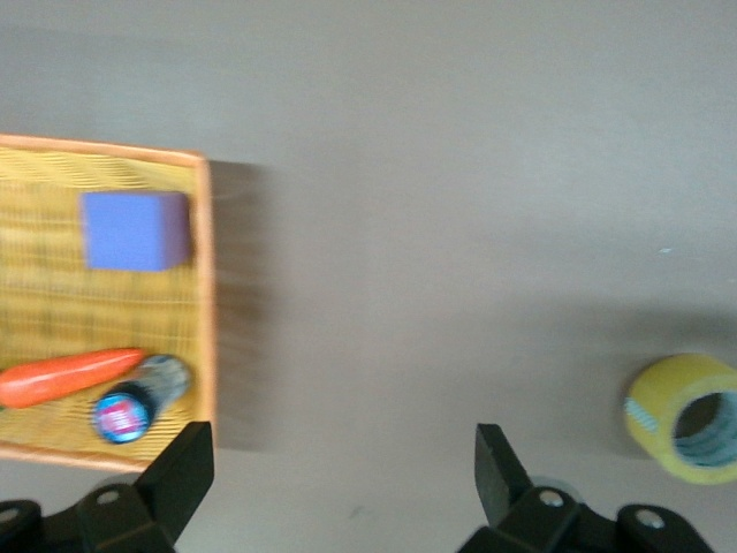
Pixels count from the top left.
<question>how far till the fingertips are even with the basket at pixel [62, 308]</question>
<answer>26.7cm</answer>
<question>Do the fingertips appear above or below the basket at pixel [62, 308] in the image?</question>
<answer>Below</answer>
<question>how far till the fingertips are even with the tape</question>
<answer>20.2cm</answer>
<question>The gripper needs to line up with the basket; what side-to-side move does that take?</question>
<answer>Left 29.0cm</answer>
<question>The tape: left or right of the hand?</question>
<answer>Right</answer>
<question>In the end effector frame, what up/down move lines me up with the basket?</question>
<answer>Up 1.3cm</answer>
